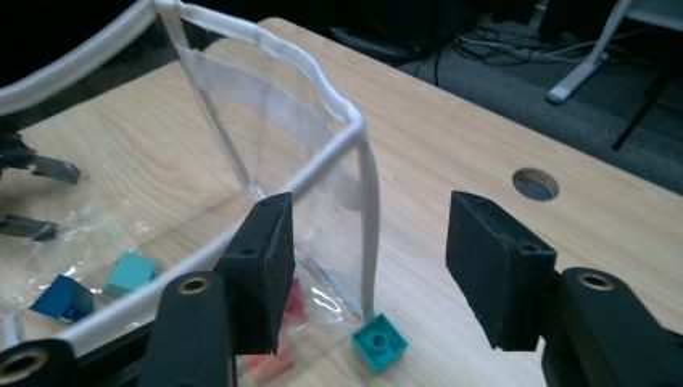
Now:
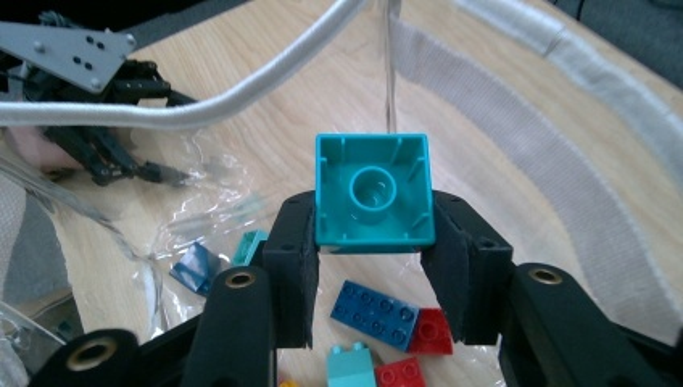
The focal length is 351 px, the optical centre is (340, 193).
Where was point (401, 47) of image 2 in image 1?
[191, 66]
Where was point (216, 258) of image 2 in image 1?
[86, 290]
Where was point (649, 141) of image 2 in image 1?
[305, 73]
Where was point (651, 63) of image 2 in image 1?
[497, 105]
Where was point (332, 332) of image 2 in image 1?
hidden
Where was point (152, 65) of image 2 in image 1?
[16, 136]
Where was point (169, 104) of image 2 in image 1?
[38, 169]
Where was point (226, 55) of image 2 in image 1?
[101, 127]
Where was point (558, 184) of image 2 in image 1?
[305, 131]
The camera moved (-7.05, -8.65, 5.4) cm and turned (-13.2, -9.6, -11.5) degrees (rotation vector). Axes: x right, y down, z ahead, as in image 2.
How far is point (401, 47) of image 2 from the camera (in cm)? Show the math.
Match in image 1: (191, 66)
Lens distortion: small
With the camera's turn undone = (191, 66) rotated by (13.2, 9.6, 11.5) degrees = (280, -50)
Shift in x = 280 - 401 = -121 px
Pixels from centre = 280 - 340 = -60 px
Depth = (focal length · move right - pixels from centre · move ahead) / shift = (351 · (-7.05) - (-60) · 5.4) / (-121) = (-2474.55 - (-324)) / (-121) = -2150.55 / (-121) = 17.8 cm
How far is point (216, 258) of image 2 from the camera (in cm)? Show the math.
Match in image 1: (86, 290)
Lens distortion: small
With the camera's turn undone = (86, 290) rotated by (13.2, 9.6, 11.5) degrees = (166, 161)
Shift in y = 161 - 258 = -97 px
Pixels from centre = 161 - 193 = -32 px
Depth = (focal length · move down - pixels from centre · move ahead) / shift = (351 · (-8.65) - (-32) · 5.4) / (-97) = (-3036.15 - (-172.8)) / (-97) = -2863.35 / (-97) = 29.5 cm
